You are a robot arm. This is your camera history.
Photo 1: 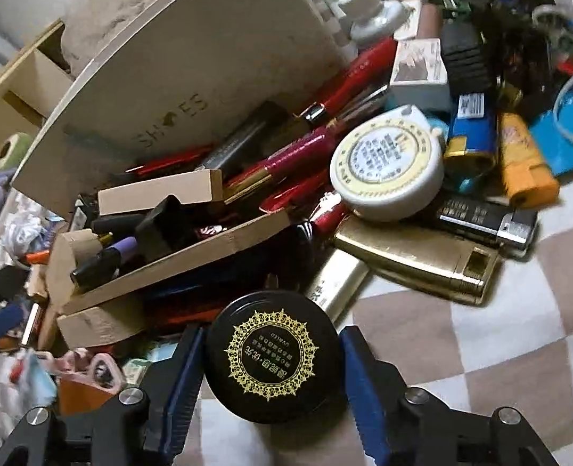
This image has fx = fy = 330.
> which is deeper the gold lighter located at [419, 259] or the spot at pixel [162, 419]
The gold lighter located at [419, 259].
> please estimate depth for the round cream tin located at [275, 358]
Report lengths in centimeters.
About 10.5 centimetres.
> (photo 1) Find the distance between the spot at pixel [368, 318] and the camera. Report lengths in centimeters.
About 12.5 centimetres.
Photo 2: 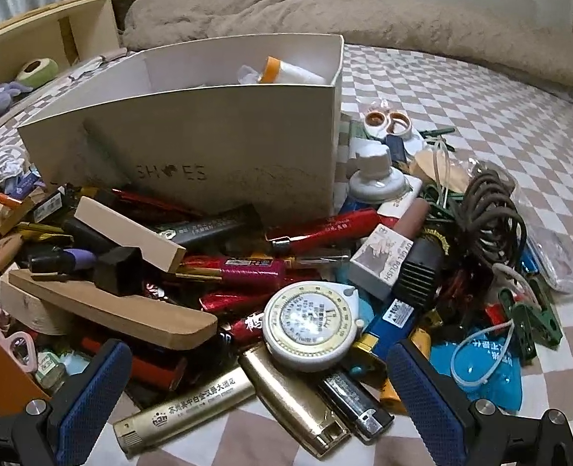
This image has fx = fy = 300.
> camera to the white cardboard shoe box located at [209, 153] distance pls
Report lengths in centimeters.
About 20.1 centimetres.
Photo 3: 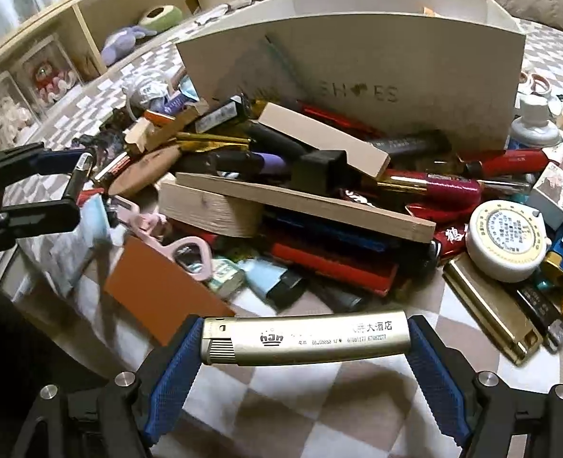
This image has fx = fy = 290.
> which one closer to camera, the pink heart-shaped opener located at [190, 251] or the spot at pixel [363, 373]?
The spot at pixel [363, 373].
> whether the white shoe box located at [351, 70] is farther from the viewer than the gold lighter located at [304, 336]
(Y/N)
Y.
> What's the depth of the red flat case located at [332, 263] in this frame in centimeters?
About 15.2 centimetres.
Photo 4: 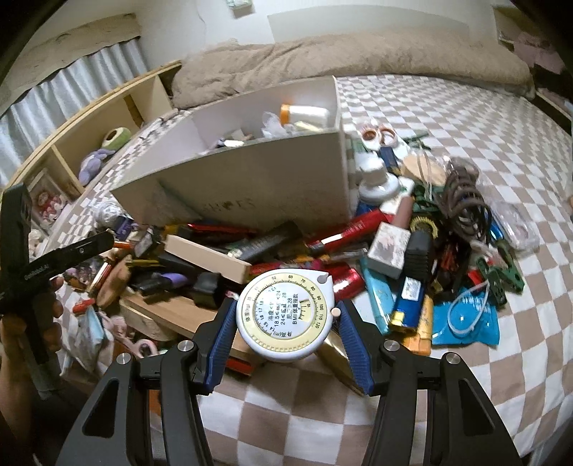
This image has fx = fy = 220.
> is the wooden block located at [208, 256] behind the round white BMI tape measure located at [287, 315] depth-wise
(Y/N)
Y.
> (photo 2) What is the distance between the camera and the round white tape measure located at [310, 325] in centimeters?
About 15.4 centimetres.
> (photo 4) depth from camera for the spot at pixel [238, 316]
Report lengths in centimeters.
About 10.7 centimetres.
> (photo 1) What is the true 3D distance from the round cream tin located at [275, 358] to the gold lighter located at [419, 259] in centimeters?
About 6.5 centimetres.
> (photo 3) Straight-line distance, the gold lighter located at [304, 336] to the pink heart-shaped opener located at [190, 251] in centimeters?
About 10.8 centimetres.
